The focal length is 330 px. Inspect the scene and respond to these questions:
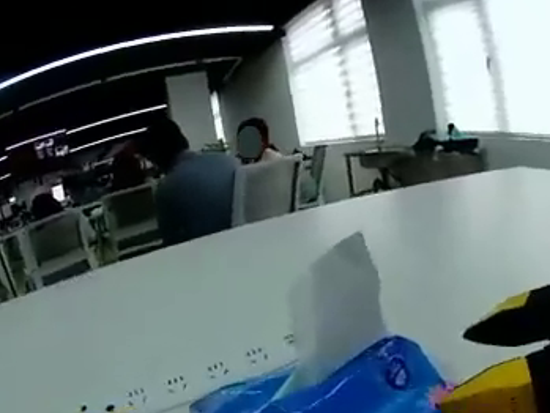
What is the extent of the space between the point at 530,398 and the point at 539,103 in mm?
2276

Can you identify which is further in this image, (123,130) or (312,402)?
(123,130)

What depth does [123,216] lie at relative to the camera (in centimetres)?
242.9

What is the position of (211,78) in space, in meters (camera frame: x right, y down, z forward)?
(-1.185, -2.438, 5.886)

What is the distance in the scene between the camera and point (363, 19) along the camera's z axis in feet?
9.551

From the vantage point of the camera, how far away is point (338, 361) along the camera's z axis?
0.486ft

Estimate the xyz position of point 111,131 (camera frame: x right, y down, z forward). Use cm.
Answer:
(-282.0, -139.6, 522.4)

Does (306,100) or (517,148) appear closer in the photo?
(517,148)

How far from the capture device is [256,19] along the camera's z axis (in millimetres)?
4268

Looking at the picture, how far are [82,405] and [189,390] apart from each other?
0.125 meters

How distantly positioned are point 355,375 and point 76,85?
5.690 metres

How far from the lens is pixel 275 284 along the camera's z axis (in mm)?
477

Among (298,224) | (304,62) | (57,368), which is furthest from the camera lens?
(304,62)

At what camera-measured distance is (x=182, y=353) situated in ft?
1.089

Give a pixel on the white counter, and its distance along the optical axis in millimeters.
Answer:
(19, 341), 428 millimeters

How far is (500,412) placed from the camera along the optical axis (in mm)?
89

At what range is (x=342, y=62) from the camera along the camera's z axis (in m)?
3.488

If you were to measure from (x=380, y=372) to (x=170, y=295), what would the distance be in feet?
1.409
